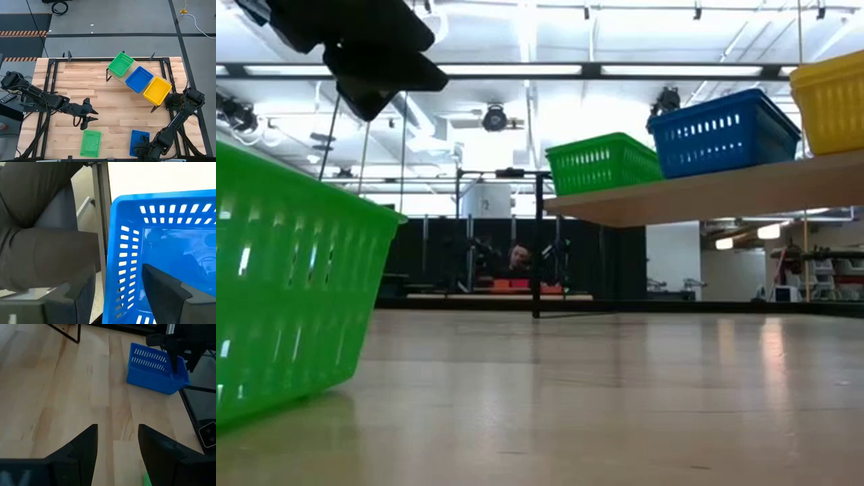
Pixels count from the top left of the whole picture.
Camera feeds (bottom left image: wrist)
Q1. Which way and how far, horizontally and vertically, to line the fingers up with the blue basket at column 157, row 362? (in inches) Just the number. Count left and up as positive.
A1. -5.4, 1.2

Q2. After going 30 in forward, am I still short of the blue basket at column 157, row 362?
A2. No

